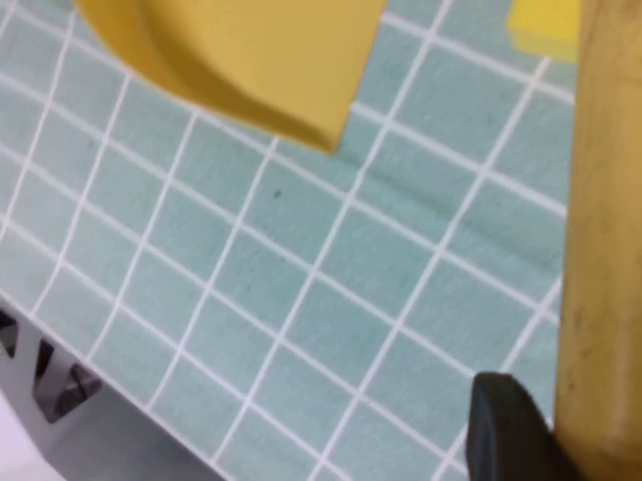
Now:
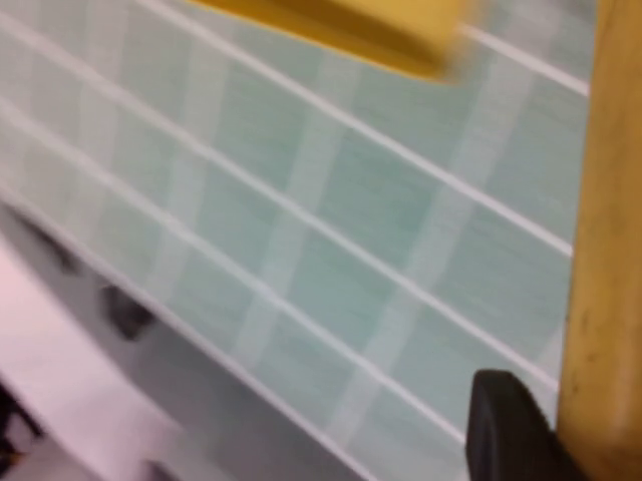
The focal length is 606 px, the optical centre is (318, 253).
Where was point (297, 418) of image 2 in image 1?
[197, 453]
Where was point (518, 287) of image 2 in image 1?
[347, 337]
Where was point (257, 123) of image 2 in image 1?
[183, 229]
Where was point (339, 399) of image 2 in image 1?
[230, 433]
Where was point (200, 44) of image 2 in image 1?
[148, 177]
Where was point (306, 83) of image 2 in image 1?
[217, 204]
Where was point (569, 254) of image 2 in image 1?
[374, 313]
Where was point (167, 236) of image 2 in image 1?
[108, 311]
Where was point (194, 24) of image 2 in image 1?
[146, 164]
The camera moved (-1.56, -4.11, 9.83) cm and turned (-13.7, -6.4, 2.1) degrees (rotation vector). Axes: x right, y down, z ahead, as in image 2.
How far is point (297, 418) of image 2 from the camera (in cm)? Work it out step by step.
Match in image 1: (197, 453)
Lens distortion: small
Without the rotation = (197, 453) rotated by (13.7, 6.4, -2.1) degrees = (275, 302)
Disparity in y = 302 - 418 = -116 px
Pixels from centre = 302 - 253 = 49 px
Depth = (focal length * move down - pixels from centre * move ahead) / disparity = (606 * (-4.11) - 49 * 9.83) / (-116) = (-2490.66 - 481.67) / (-116) = -2972.33 / (-116) = 25.6 cm
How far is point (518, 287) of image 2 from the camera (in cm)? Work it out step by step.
Match in image 1: (347, 337)
Lens distortion: small
Without the rotation = (347, 337) rotated by (13.7, 6.4, -2.1) degrees = (416, 189)
Disparity in x = 416 - 518 = -102 px
Pixels from centre = 416 - 318 = 98 px
Depth = (focal length * move right - pixels from centre * move ahead) / disparity = (606 * (-1.56) - 98 * 9.83) / (-102) = (-945.36 - 963.34) / (-102) = -1908.7 / (-102) = 18.7 cm
